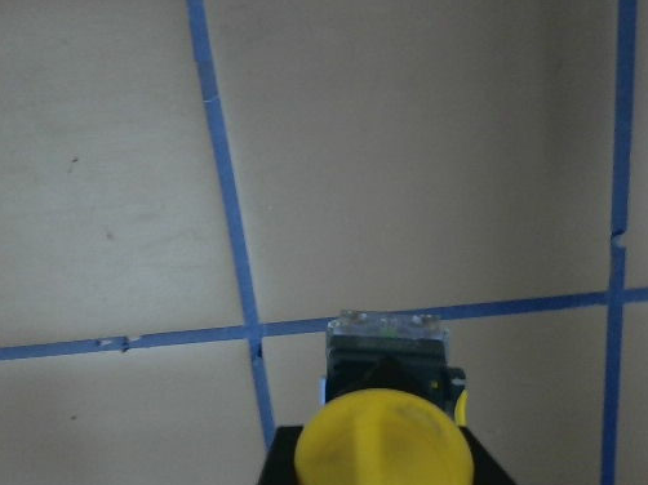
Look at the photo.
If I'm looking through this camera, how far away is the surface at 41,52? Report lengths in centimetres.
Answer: 35.9 centimetres.
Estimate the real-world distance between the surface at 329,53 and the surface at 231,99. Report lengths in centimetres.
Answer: 6.5 centimetres.
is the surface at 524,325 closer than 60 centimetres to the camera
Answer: Yes.
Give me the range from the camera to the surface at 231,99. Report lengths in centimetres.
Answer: 36.1 centimetres.
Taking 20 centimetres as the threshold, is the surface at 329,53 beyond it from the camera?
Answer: Yes.
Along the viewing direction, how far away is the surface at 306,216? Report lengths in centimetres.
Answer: 38.3 centimetres.
